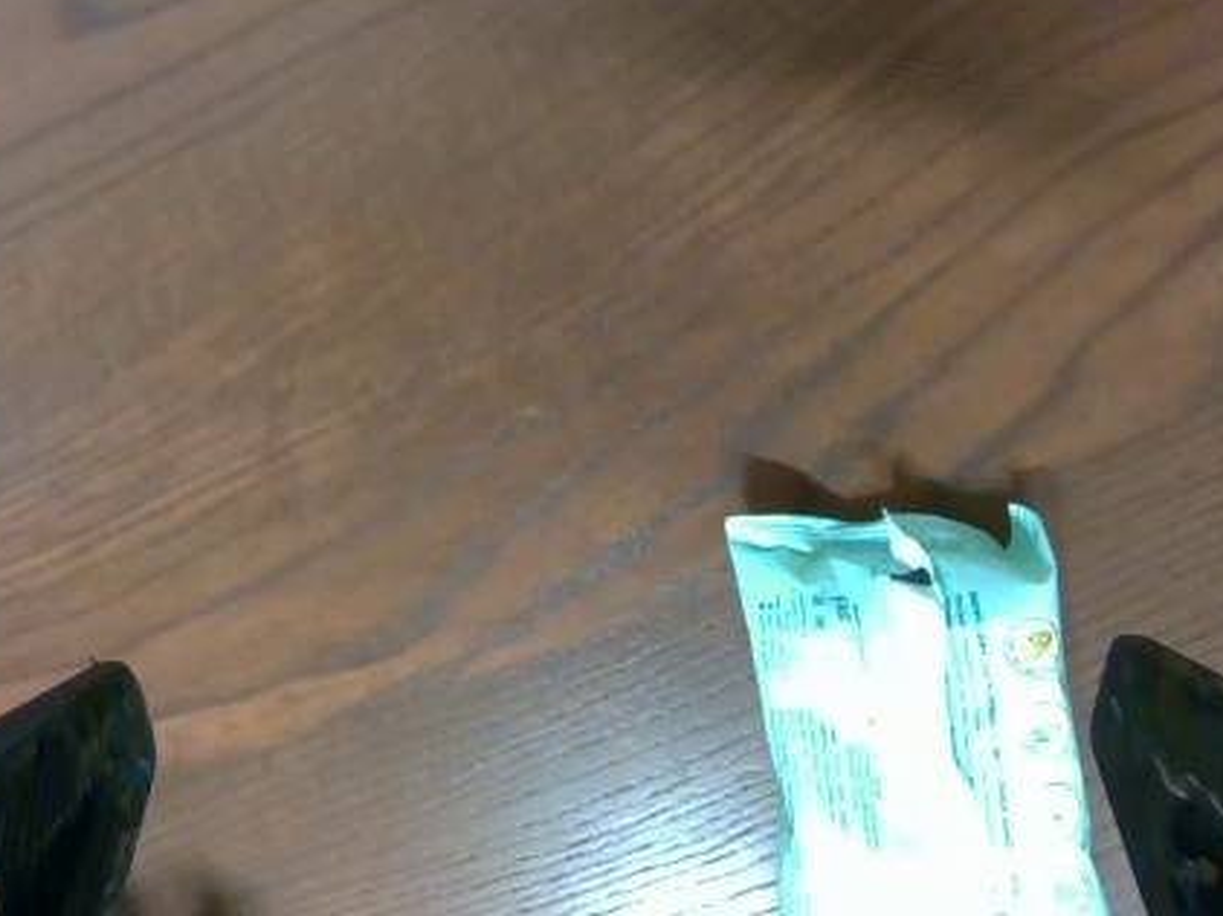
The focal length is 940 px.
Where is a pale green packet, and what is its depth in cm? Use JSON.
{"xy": [902, 615], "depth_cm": 21.8}
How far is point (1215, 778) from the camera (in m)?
0.073
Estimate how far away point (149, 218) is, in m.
0.310
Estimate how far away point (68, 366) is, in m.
0.317
